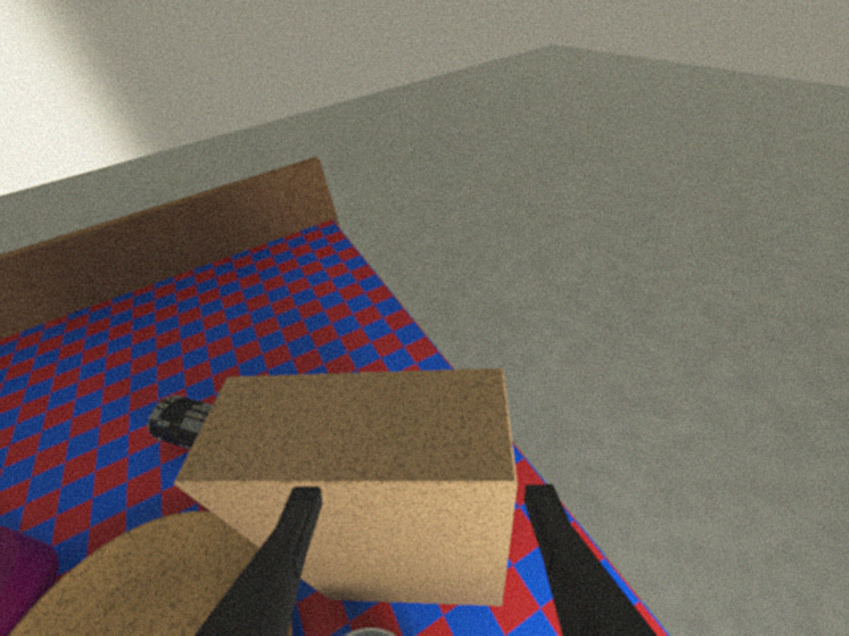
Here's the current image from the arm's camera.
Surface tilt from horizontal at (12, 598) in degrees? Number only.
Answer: 90
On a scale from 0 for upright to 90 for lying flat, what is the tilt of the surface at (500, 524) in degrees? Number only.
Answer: 0
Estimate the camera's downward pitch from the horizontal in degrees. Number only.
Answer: 44
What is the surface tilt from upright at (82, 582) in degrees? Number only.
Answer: 67
